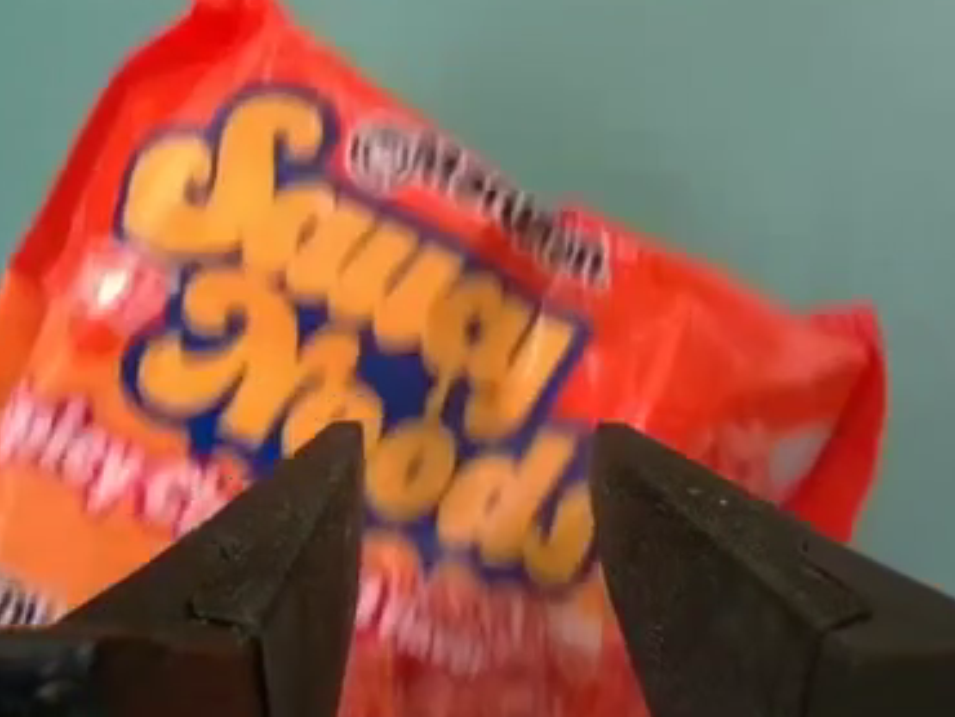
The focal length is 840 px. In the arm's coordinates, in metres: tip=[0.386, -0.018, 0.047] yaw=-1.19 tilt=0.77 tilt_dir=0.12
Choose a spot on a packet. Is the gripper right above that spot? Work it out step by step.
Packet: at (285, 269)
Going straight down, the gripper lands at: (458, 475)
Offset right in the image ≈ -0.027 m
Offset up in the image ≈ 0.028 m
Image right, in the arm's axes = (cos(yaw), sin(yaw)) = (cos(-1.19), sin(-1.19)) = (0.372, -0.928)
Image up, in the arm's axes = (-sin(yaw), cos(yaw)) = (0.928, 0.372)
Move = offset right · image right + offset up · image up = -0.027 · (0.372, -0.928) + 0.028 · (0.928, 0.372) = (0.016, 0.035) m
New position = tip + move = (0.386, -0.018) + (0.016, 0.035) = (0.402, 0.017) m
Length of the move = √(0.016² + 0.035²) = 0.038 m
Lined up (within 0.02 m)? 0.038 ≥ 0.02, so no
